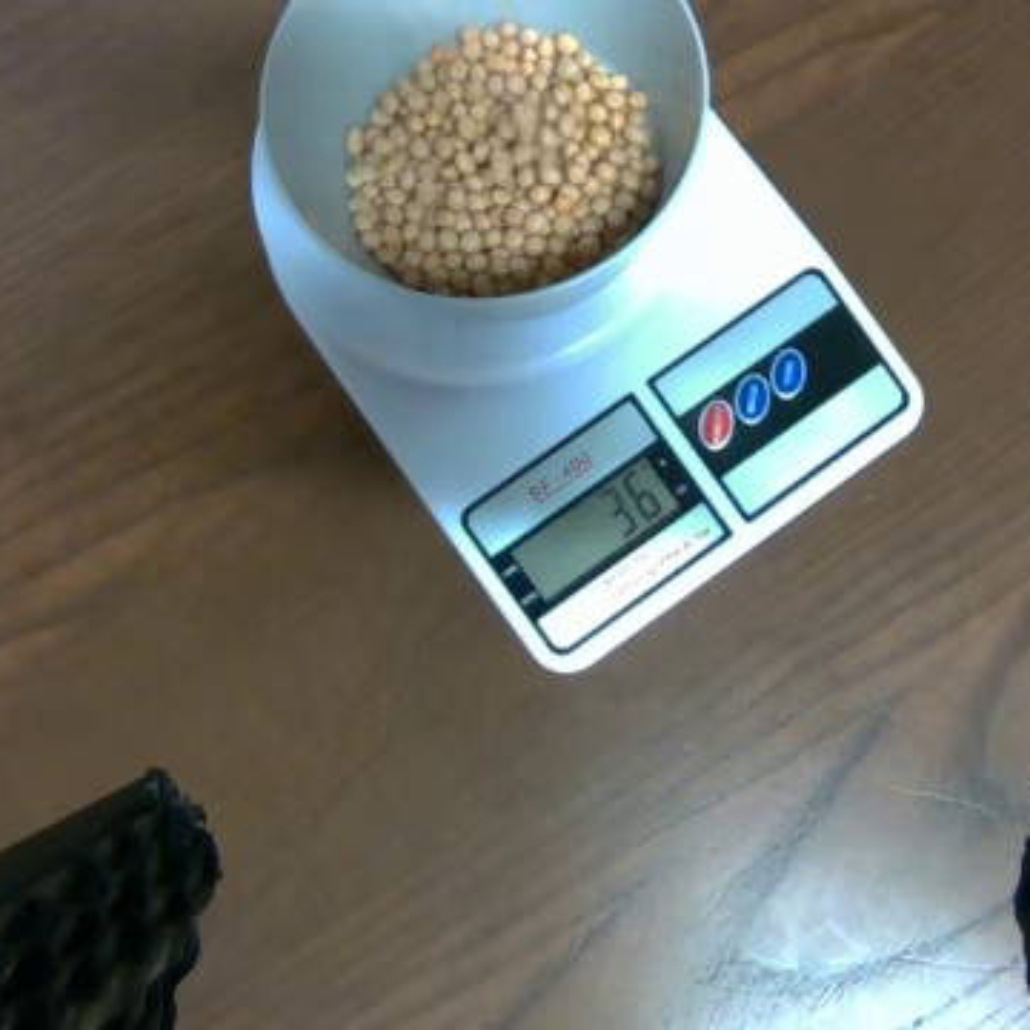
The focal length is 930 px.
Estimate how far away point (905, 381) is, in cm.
30.2
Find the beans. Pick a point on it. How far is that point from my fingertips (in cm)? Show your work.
Where the fingertips would meet: pixel (613, 844), depth ≈ 9.5 cm
Beans: pixel (499, 158), depth ≈ 27.8 cm
Ahead = object depth − fingertip depth = 27.8 − 9.5 = 18.3 cm
Right of the fingertips ≈ -3.6 cm
Down from the fingertips ≈ -14.1 cm
Distance = √(ahead² + right² + down²) = √(18.3² + (-3.6)² + (-14.1)²) = 23.4 cm
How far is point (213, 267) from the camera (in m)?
0.327
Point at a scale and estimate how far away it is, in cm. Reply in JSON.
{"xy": [688, 470], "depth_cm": 29.6}
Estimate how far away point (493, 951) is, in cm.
29.2
